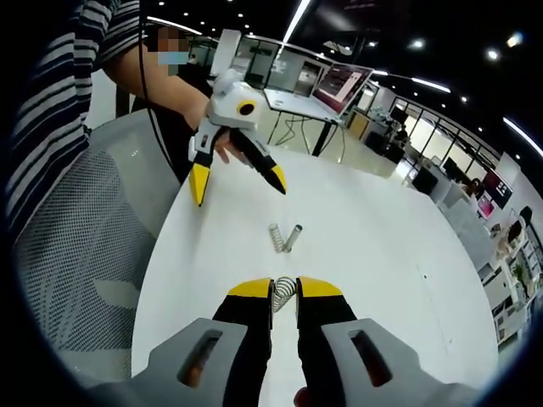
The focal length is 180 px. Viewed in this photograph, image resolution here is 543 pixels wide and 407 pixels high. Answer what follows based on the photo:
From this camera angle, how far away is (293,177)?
0.486m

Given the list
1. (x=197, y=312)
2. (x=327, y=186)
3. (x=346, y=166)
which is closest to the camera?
(x=197, y=312)

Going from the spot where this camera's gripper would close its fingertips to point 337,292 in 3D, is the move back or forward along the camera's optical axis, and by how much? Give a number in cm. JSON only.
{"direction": "back", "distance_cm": 4.2}

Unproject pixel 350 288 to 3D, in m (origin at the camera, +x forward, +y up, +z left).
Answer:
(0.266, -0.149, -0.124)

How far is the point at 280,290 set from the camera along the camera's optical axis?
0.116 m

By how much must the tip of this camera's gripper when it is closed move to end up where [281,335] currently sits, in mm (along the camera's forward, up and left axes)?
(59, -109, 0)

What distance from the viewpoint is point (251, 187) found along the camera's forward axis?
1.307 ft

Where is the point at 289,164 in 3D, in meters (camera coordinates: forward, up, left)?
(0.542, 0.116, -0.035)

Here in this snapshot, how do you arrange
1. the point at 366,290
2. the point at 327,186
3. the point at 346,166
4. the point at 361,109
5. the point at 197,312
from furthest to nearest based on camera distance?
the point at 361,109 > the point at 346,166 > the point at 327,186 > the point at 366,290 > the point at 197,312

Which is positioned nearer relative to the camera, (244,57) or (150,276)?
(150,276)

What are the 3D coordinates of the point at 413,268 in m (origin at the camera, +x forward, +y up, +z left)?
(0.341, -0.170, -0.346)

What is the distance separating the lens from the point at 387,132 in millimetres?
4262

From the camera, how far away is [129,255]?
0.632ft

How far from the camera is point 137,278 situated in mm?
196

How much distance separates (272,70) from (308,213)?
224.28 inches

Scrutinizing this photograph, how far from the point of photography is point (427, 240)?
46.4 cm

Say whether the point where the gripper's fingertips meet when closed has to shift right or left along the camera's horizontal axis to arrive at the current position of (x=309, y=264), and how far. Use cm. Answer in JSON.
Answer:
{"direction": "right", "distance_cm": 4.8}

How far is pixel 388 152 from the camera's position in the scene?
14.717 ft

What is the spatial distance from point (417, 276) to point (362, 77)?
2.161 feet

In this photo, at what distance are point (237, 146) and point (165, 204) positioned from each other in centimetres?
17.6

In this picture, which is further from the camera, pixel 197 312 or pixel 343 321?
pixel 197 312

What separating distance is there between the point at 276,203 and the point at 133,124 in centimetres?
31.7

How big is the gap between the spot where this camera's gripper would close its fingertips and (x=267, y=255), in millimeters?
155

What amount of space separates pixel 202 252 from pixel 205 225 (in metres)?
0.054

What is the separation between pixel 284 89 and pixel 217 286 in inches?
225.99

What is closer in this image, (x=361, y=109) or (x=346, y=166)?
(x=346, y=166)

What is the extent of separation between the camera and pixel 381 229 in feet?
1.396
